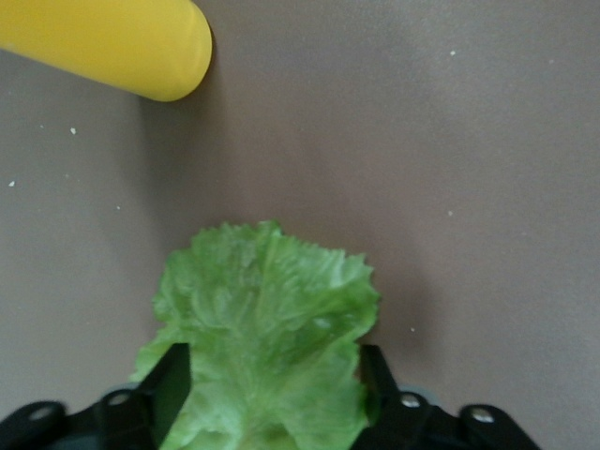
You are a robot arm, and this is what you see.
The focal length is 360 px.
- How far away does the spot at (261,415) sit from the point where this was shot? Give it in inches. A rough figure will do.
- 5 inches
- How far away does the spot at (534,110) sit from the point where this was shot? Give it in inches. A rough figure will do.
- 5 inches
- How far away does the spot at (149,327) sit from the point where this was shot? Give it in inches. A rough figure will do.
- 8 inches
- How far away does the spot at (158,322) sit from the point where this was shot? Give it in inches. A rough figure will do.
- 7 inches
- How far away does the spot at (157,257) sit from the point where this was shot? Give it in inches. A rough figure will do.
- 7 inches
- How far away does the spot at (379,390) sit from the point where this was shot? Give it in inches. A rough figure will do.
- 5 inches
